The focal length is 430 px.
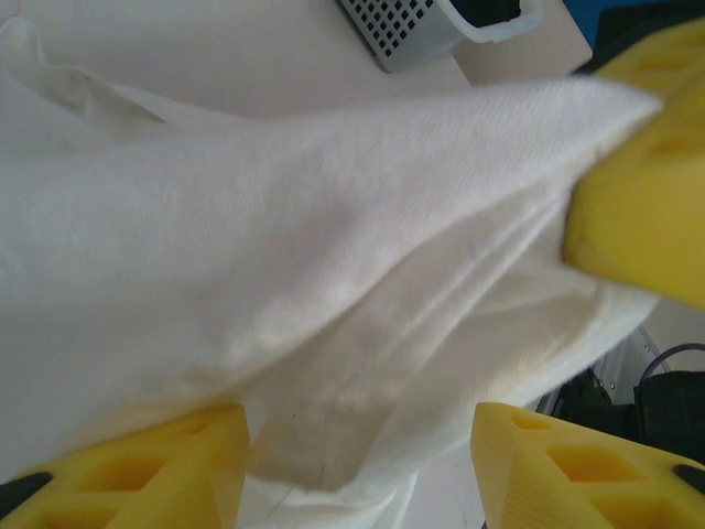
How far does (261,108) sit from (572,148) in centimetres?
30.5

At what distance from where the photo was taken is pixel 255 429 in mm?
98

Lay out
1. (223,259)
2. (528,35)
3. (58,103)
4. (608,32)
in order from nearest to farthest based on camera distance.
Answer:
(223,259), (608,32), (58,103), (528,35)

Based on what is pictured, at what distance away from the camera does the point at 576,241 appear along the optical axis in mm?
68

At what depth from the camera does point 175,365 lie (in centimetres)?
8.1

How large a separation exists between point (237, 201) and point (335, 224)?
17 mm

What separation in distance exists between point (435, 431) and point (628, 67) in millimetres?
85

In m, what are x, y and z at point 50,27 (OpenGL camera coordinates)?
(-0.179, 0.140, -0.253)

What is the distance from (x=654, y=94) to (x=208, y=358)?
0.296 feet

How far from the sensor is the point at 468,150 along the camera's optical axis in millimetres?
66

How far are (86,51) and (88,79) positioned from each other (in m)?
0.028

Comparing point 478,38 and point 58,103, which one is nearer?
point 58,103

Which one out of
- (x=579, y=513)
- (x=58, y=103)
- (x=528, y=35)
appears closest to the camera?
(x=579, y=513)

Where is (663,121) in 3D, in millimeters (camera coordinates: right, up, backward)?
(46, 21, -64)

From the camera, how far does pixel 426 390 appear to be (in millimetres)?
95

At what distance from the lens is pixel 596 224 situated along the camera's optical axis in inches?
2.53

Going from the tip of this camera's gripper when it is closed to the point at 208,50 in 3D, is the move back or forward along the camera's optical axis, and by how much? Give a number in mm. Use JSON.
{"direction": "forward", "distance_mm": 227}

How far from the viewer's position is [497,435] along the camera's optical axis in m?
0.079

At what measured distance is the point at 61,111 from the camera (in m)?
0.237

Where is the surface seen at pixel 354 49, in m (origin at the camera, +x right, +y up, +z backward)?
(0.001, 0.217, -0.435)

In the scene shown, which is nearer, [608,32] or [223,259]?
[223,259]

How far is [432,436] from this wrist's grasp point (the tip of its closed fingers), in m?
0.017

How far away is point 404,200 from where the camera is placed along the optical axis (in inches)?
2.72

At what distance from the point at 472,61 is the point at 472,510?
1.795 ft

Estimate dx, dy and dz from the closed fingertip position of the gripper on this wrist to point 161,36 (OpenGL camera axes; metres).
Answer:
(-0.135, 0.193, -0.205)

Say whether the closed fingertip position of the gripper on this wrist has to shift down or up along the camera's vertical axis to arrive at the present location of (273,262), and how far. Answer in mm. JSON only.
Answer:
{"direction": "up", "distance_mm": 35}

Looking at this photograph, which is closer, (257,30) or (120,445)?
(120,445)
